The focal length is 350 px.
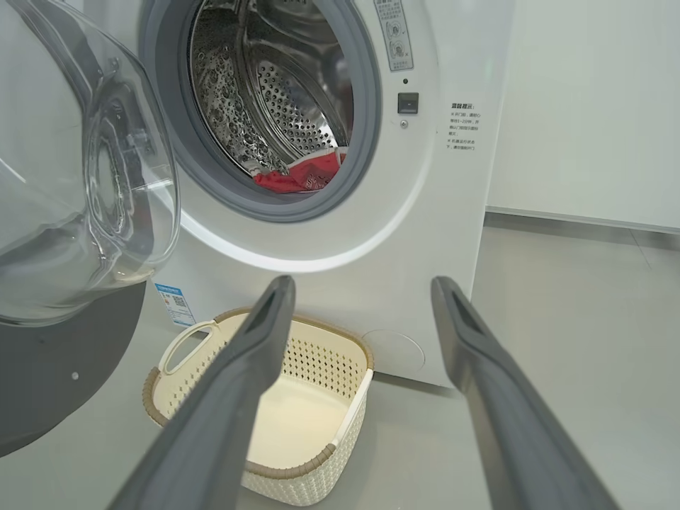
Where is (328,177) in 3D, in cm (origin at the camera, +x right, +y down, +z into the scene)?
(-1.8, -11.5, 52.5)

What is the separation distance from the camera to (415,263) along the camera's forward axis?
0.451 meters

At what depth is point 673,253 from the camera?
2.917 ft

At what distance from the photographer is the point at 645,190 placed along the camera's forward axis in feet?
2.736

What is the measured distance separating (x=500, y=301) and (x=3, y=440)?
819 millimetres

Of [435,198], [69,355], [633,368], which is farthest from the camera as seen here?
[633,368]

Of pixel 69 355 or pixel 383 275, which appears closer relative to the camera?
pixel 69 355

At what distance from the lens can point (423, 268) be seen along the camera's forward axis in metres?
0.451

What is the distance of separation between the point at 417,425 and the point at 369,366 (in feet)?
0.532

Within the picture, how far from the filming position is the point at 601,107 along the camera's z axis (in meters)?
0.789

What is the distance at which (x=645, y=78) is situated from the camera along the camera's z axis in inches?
28.96

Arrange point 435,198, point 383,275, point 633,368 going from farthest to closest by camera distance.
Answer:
point 633,368 > point 383,275 > point 435,198

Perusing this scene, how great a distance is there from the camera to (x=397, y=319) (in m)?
0.511

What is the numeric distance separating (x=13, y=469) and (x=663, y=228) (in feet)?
4.775

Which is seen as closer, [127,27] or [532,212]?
[127,27]

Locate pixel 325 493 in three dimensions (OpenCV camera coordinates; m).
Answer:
(-0.021, 0.322, 0.439)

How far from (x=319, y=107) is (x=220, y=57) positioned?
216mm

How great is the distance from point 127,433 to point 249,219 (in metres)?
0.406

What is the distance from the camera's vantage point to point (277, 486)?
40.4cm

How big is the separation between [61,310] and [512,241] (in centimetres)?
104.4

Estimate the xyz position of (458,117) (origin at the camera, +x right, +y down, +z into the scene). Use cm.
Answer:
(11.8, -13.7, 35.1)

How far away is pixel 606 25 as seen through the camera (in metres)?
0.718

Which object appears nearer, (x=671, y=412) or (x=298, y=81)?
(x=671, y=412)
